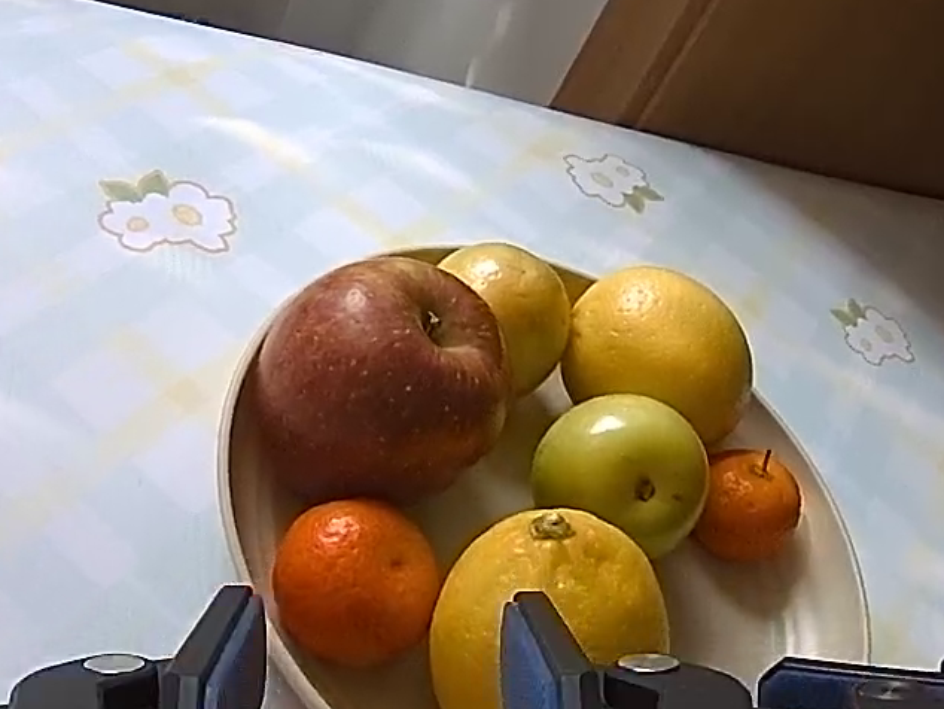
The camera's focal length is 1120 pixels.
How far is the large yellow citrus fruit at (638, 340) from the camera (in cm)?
33.8
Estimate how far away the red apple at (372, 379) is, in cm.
27.7
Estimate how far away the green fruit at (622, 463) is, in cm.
30.1
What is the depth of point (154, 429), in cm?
29.1
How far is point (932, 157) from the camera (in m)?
0.594
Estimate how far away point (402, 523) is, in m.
0.253
